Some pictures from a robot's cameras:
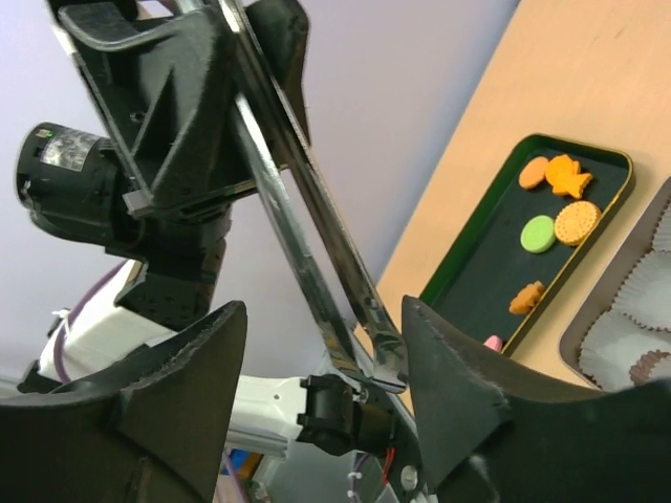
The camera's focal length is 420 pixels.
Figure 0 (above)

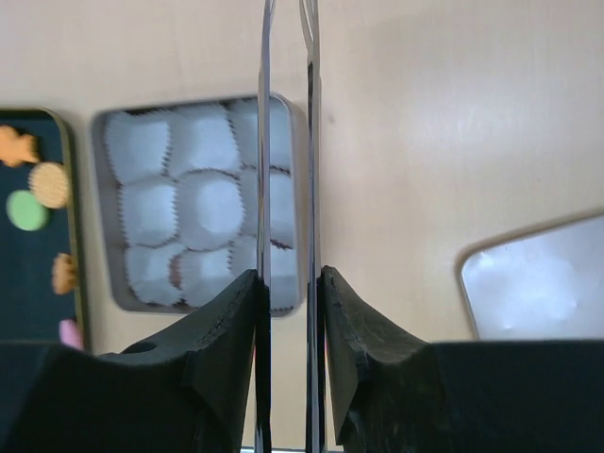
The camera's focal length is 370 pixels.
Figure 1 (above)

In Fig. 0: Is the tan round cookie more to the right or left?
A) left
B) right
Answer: B) right
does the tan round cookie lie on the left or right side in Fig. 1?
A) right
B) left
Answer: B) left
